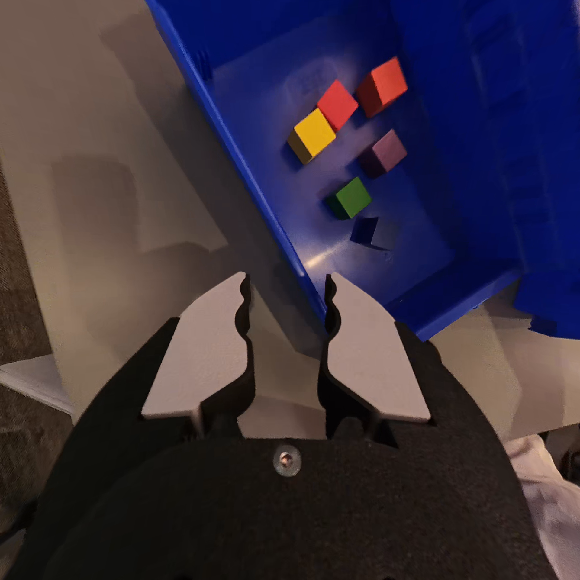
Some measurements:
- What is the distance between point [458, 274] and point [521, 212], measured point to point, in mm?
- 74 millimeters
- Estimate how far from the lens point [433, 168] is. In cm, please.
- 24.4 centimeters
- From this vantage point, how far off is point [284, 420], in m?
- 0.265 meters
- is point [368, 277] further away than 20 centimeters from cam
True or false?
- true
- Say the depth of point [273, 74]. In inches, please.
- 7.7 inches
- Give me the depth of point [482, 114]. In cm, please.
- 19.3 centimeters
